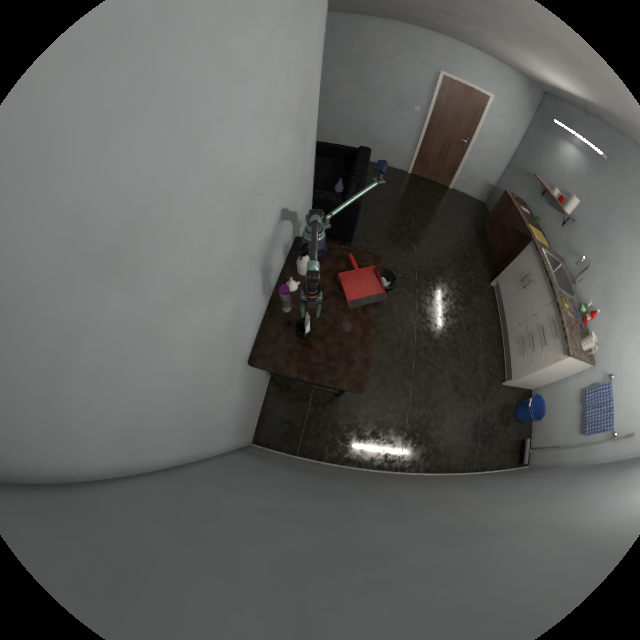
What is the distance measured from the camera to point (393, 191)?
3.02 meters

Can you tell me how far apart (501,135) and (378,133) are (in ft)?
7.12

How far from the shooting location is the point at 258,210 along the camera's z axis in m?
0.79

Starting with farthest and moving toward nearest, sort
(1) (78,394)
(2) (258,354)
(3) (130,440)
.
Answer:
(2) (258,354), (3) (130,440), (1) (78,394)

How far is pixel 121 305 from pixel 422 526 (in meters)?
0.91

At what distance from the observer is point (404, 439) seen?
1.59 m

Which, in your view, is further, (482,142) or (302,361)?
(482,142)

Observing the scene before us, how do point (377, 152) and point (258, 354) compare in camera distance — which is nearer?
point (258, 354)

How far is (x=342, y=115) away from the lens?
9.056ft

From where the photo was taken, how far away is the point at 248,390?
1243 millimetres

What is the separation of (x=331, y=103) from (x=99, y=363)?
14.082 feet

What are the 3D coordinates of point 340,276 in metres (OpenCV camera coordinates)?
(0.122, -0.258, 1.361)

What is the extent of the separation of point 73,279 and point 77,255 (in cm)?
3.4

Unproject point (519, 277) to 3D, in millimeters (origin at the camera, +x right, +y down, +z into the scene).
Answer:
(2150, -458, 1825)

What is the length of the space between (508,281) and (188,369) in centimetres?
296.5

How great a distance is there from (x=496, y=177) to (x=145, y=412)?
5181 millimetres

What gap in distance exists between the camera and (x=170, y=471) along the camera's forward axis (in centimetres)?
46.4

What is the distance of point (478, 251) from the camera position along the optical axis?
263.1cm

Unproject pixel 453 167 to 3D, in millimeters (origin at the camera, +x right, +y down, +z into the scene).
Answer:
(2348, -2683, 2994)

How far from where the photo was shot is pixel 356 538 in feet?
1.21

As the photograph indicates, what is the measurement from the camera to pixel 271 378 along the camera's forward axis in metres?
1.75

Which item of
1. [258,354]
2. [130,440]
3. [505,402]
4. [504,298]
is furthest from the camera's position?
[504,298]

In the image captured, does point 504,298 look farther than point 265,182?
Yes
